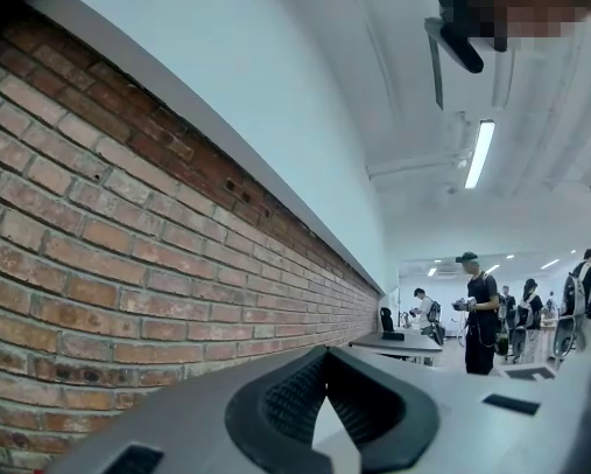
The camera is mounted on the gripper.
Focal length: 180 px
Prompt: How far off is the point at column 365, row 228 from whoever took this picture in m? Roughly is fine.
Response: 1.69 m

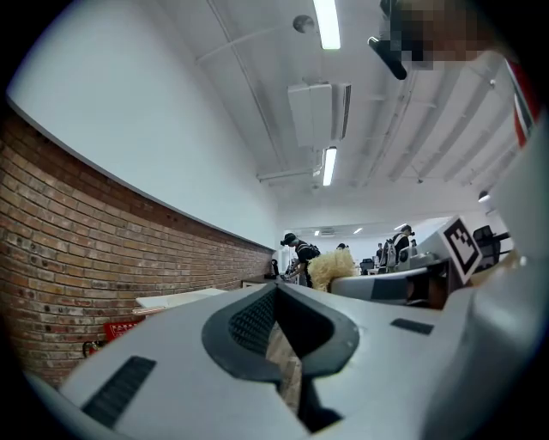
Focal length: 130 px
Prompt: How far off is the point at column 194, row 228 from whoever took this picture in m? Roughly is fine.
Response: 1.22 m

